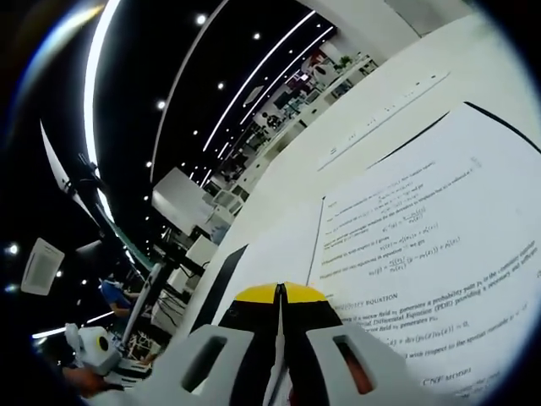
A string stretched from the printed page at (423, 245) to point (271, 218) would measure 11.5 inches.
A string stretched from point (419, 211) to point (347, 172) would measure 5.6 inches.
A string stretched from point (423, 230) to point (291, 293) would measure 3.5 inches.
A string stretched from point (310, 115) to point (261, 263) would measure 83.5 inches.
